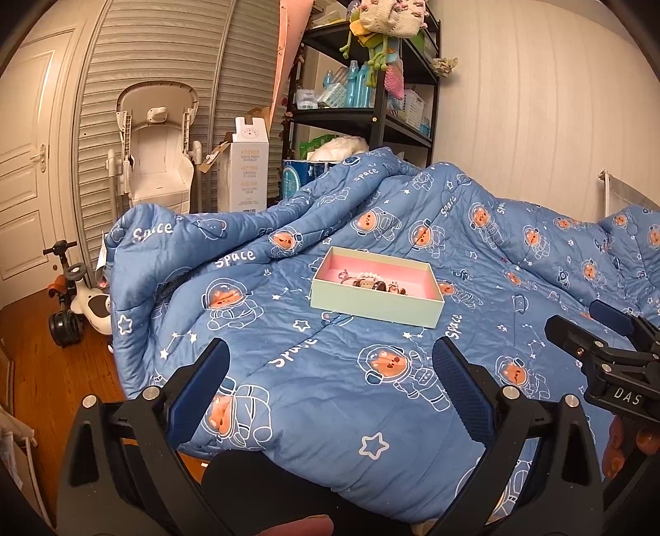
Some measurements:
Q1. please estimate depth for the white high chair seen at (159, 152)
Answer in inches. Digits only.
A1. 41.3

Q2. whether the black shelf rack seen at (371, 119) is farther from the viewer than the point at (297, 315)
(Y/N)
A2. Y

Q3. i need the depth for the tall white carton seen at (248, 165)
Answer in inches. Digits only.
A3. 25.9

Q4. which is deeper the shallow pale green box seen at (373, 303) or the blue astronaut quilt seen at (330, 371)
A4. shallow pale green box

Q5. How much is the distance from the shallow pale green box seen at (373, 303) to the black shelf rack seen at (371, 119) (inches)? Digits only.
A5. 29.4

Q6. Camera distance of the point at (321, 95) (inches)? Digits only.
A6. 37.3

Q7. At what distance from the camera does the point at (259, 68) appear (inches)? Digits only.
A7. 53.5

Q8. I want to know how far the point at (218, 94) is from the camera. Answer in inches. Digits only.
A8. 48.5

